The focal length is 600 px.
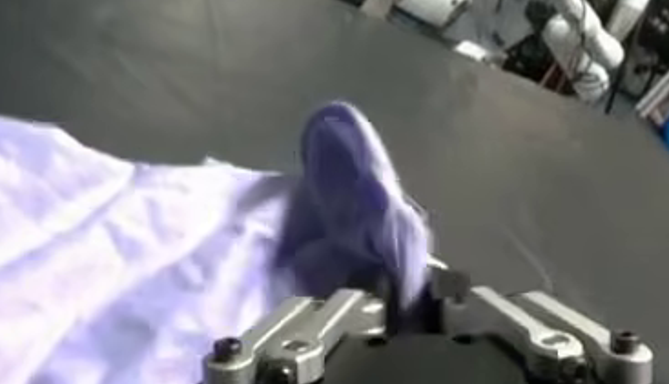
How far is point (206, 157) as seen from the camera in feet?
1.366

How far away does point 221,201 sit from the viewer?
37.4 cm

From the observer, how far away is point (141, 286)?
0.316 meters

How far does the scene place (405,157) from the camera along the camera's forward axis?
0.534m

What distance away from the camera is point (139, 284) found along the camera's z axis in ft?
1.039

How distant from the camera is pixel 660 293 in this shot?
1.908ft

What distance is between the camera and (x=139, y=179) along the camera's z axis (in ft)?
1.181
